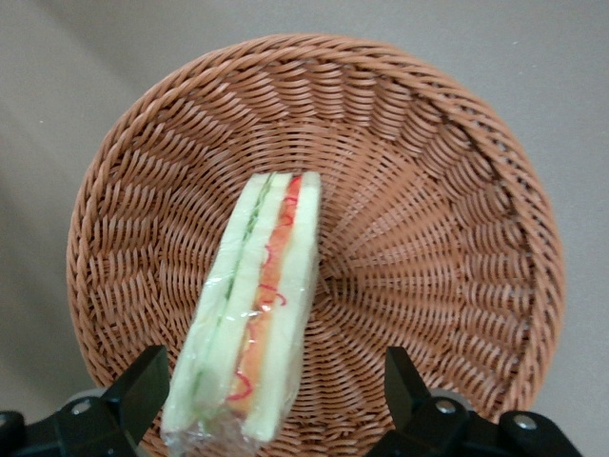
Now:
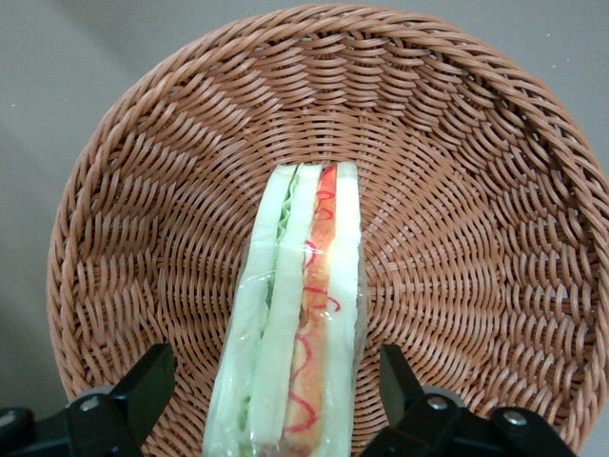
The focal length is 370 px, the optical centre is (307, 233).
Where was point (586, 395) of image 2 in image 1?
[519, 384]
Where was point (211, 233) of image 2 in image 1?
[202, 232]
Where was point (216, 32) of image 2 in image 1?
[192, 63]
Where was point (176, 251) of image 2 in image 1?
[173, 246]
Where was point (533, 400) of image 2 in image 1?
[479, 386]
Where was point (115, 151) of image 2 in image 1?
[115, 166]
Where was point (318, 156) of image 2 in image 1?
[291, 164]
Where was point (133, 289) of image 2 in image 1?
[138, 278]
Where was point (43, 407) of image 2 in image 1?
[74, 371]
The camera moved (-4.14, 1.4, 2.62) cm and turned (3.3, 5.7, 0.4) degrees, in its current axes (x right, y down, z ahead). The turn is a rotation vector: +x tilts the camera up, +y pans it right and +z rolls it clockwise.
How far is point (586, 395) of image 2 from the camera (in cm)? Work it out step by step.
Same point in image 1: (519, 384)
Lens distortion: small
Without the rotation = (519, 384) rotated by (-3.3, -5.7, -0.4) degrees = (478, 400)
Shift in x = 478 − 586 = -108 px
Pixels from centre = 478 − 307 = 171 px
Depth = (focal length × move right − pixels from centre × move ahead) ÷ shift = (370 × (-4.14) − 171 × 2.62) ÷ (-108) = (-1531.8 − 448.02) ÷ (-108) = -1979.82 ÷ (-108) = 18.3 cm
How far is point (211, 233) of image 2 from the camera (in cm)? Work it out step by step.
Same point in image 1: (202, 232)
Lens distortion: small
Without the rotation = (202, 232) rotated by (-3.3, -5.7, -0.4) degrees = (161, 255)
Shift in x = 161 − 211 = -50 px
Pixels from centre = 161 − 307 = -146 px
Depth = (focal length × move right − pixels from centre × move ahead) ÷ shift = (370 × (-4.14) − (-146) × 2.62) ÷ (-50) = (-1531.8 − (-382.52)) ÷ (-50) = -1149.28 ÷ (-50) = 23.0 cm
